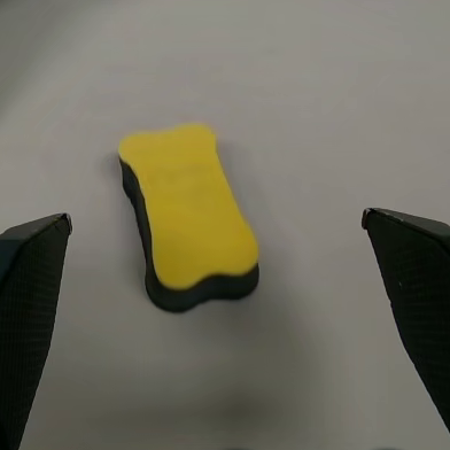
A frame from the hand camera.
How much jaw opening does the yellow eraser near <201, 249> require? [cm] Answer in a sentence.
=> Side to side, the width of the yellow eraser near <201, 249> is about 3.7 centimeters.
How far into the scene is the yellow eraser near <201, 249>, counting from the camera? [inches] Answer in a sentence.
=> The camera sees the yellow eraser near <201, 249> at a depth of 6.1 inches.
